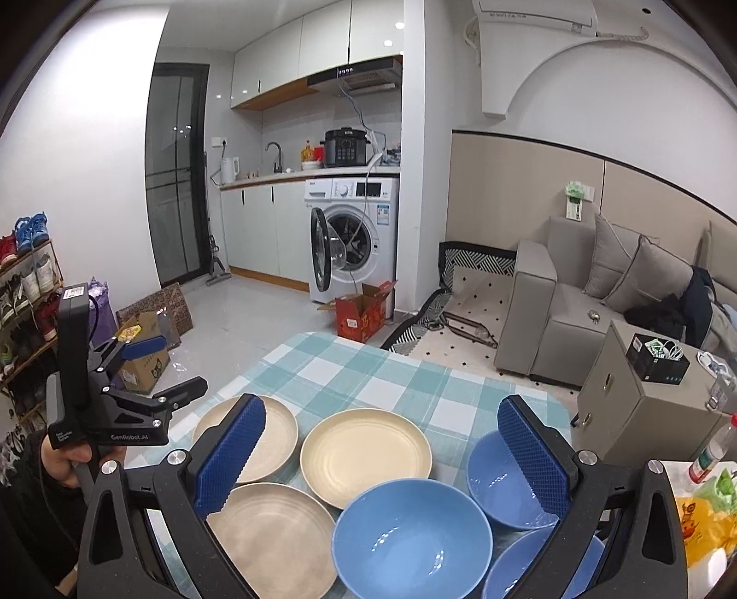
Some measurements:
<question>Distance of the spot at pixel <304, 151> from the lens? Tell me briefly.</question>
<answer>The spot at pixel <304, 151> sits 6.5 ft from the camera.</answer>
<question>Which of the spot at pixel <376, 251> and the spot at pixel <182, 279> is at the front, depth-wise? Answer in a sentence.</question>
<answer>Between the spot at pixel <182, 279> and the spot at pixel <376, 251>, the nearer to the camera turns out to be the spot at pixel <376, 251>.</answer>
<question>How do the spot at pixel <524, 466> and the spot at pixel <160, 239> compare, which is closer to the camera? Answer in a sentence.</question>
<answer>In the depth comparison of the spot at pixel <524, 466> and the spot at pixel <160, 239>, the closer one is the spot at pixel <524, 466>.</answer>
